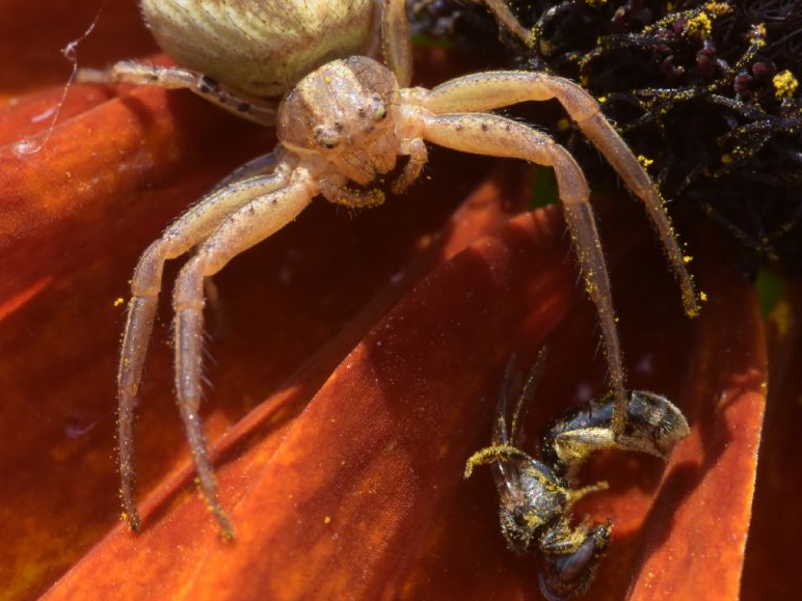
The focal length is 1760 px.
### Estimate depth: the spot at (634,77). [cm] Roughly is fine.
The camera is 4 centimeters from the spot at (634,77).

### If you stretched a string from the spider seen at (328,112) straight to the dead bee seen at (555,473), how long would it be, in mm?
Approximately 9 millimeters.

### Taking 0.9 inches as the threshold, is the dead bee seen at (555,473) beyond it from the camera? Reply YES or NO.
YES

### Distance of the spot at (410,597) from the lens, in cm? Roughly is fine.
Maybe 3 centimeters.

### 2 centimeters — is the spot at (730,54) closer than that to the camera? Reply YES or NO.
NO

